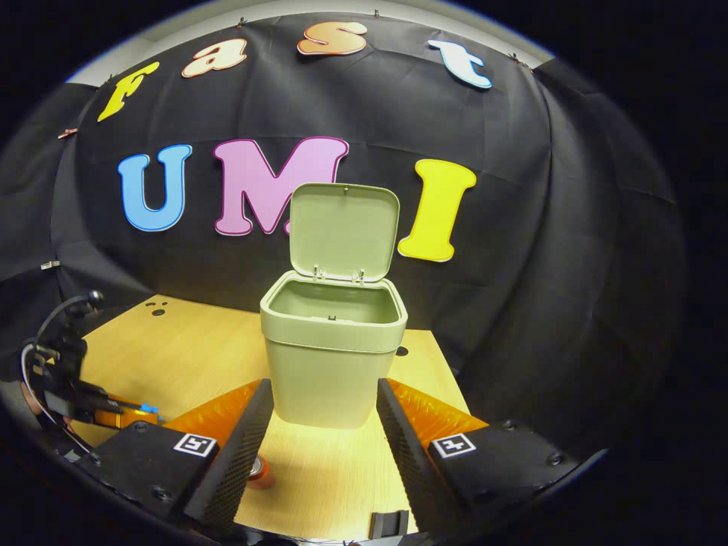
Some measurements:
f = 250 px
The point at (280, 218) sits 575 mm from the camera.
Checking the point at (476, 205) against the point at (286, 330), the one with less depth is the point at (286, 330).
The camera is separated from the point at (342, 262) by 465 mm.
